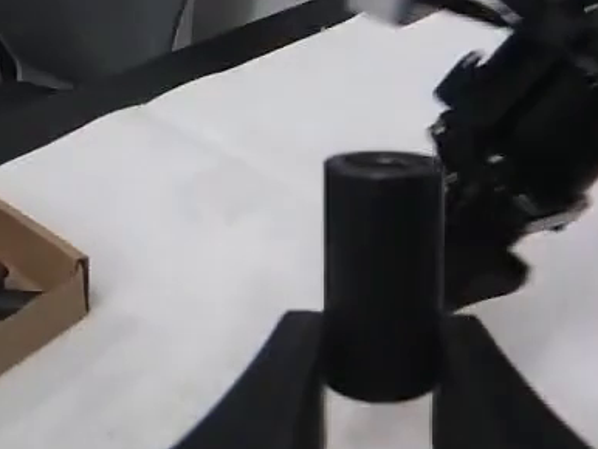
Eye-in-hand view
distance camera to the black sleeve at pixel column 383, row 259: 115 millimetres
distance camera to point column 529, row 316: 465 millimetres
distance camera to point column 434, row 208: 116 millimetres
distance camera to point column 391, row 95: 677 millimetres
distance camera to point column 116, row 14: 1002 millimetres
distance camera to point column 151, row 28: 965 millimetres
